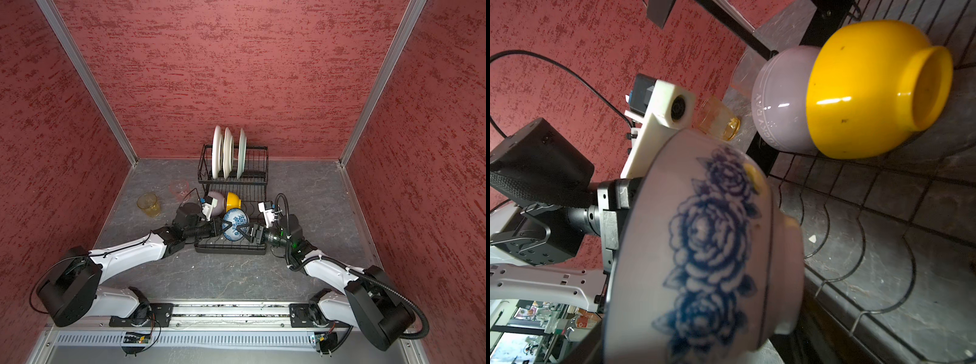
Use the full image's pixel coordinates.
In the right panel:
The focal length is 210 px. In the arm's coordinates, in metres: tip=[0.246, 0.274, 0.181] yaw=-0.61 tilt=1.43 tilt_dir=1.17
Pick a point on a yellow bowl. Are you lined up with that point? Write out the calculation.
Yellow bowl: pixel (866, 88)
Where the gripper would land if lowered vertically: (885, 343)
Error right in the image ≈ 0.104 m (as if seen from straight overhead; perspective puts the point's pixel left of the landing spot)
Error up in the image ≈ 0.107 m
Image right, in the arm's axes = (cos(yaw), sin(yaw)) = (cos(-0.61), sin(-0.61)) = (0.820, -0.573)
Image up, in the arm's axes = (-sin(yaw), cos(yaw)) = (0.573, 0.820)
Move = error right · image right + error up · image up = 0.104 · (0.820, -0.573) + 0.107 · (0.573, 0.820) = (0.147, 0.028) m
New position = tip + move = (0.246, 0.274) + (0.147, 0.028) = (0.393, 0.302) m
Length of the move = √(0.147² + 0.028²) = 0.150 m
Lined up (within 0.02 m)? 0.150 ≥ 0.02, so no
